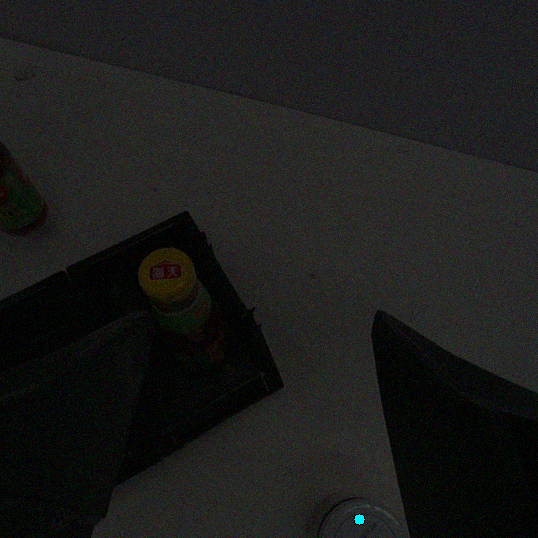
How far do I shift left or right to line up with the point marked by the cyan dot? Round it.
right by 6 centimetres
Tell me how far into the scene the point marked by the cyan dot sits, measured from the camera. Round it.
approximately 30 centimetres
